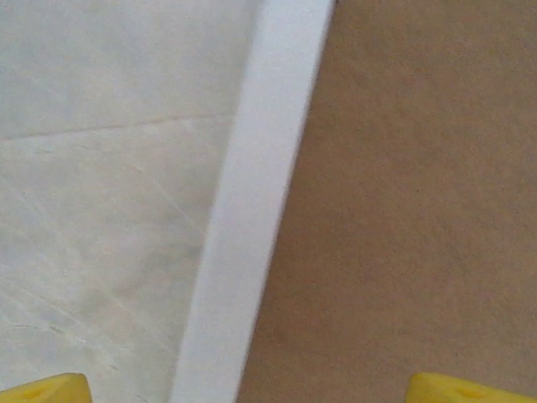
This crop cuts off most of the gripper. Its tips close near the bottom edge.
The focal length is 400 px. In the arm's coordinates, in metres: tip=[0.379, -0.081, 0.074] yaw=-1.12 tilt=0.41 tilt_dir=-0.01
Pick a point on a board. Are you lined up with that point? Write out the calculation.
Board: pixel (433, 202)
Where the gripper would land: (221, 334)
Gap right in the image ≈ 0.085 m
Gap up in the image ≈ 0.045 m
Image right, in the arm's axes = (cos(yaw), sin(yaw)) = (cos(-1.12), sin(-1.12)) = (0.436, -0.900)
Image up, in the arm's axes = (-sin(yaw), cos(yaw)) = (0.900, 0.436)
Move = gap right × image right + gap up × image up = 0.085 × (0.436, -0.900) + 0.045 × (0.900, 0.436) = (0.078, -0.057) m
New position = tip + move = (0.379, -0.081) + (0.078, -0.057) = (0.457, -0.138) m
Distance to move = √(0.078² + (-0.057)²) = 0.097 m
Lined up (within 0.02 m)? 0.097 ≥ 0.02, so no
